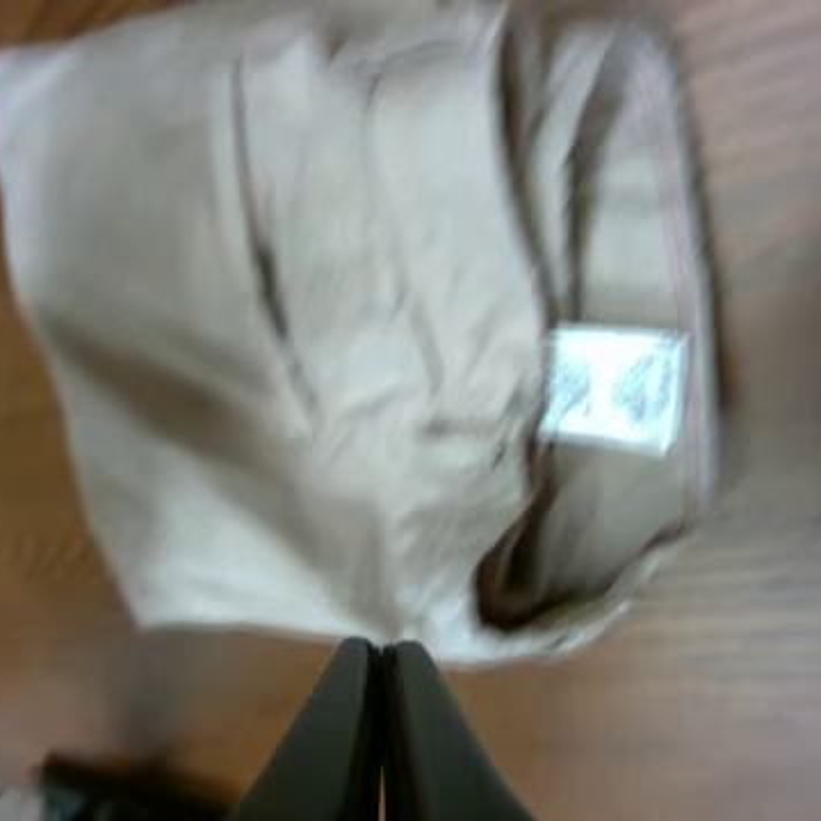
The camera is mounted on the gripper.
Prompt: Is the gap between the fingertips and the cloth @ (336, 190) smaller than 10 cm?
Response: No.

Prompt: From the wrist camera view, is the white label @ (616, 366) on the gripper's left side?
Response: No.

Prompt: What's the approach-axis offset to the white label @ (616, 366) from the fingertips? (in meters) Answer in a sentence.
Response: The white label @ (616, 366) lies ahead of the gripper tips, along the gripper axis, by 0.150 m.

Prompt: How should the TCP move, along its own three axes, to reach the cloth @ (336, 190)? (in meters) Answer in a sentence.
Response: The TCP reaches the cloth @ (336, 190) after a tool-frame translation of 0.016 m to the left, 0.032 m up and 0.198 m forward.

